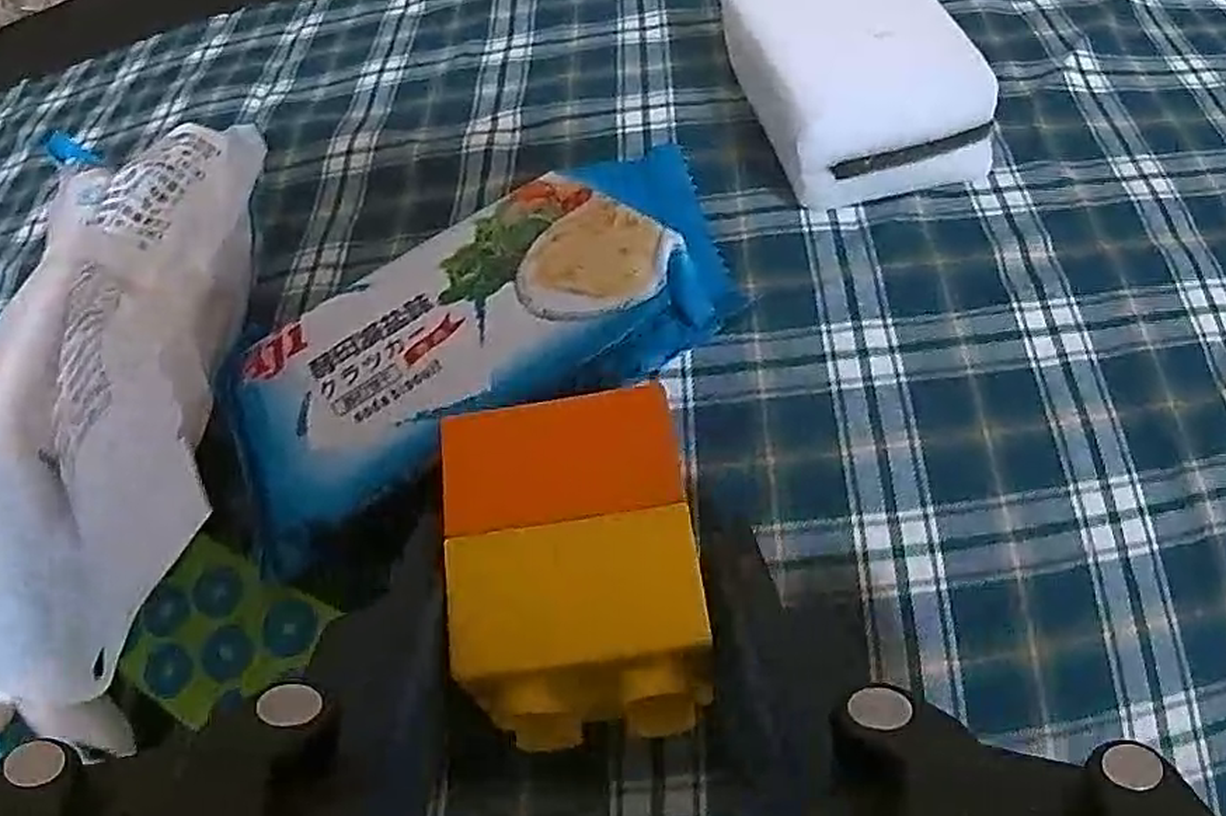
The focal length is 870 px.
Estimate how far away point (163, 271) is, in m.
0.146
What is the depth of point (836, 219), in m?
0.174
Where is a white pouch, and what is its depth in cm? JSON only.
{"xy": [87, 435], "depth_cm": 10.6}
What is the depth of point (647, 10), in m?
0.240
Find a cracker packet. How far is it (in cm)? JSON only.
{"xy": [473, 337], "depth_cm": 14.4}
